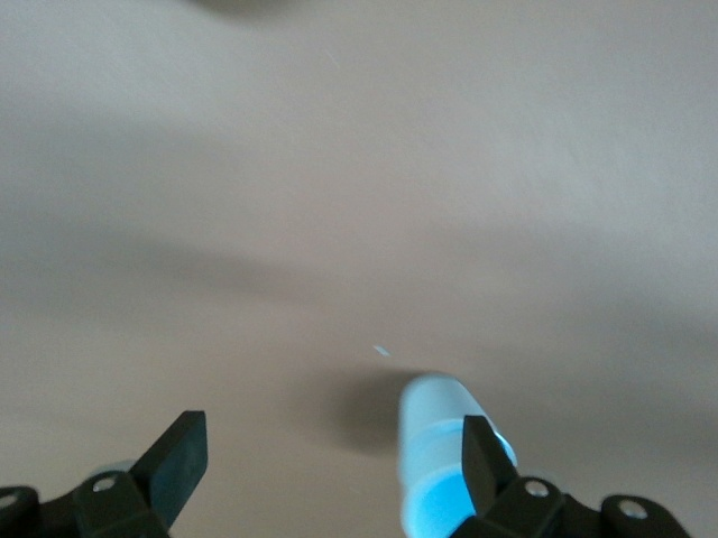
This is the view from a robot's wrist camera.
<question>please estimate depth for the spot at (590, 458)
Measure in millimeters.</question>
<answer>390 mm</answer>
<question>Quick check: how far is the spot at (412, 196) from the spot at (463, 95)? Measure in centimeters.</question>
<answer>7.8 cm</answer>
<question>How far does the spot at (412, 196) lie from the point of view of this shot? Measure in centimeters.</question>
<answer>32.2 cm</answer>
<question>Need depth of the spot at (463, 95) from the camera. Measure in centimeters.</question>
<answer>30.3 cm</answer>
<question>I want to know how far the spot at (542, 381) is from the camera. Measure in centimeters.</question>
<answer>36.7 cm</answer>
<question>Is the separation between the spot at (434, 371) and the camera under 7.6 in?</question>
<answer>No</answer>
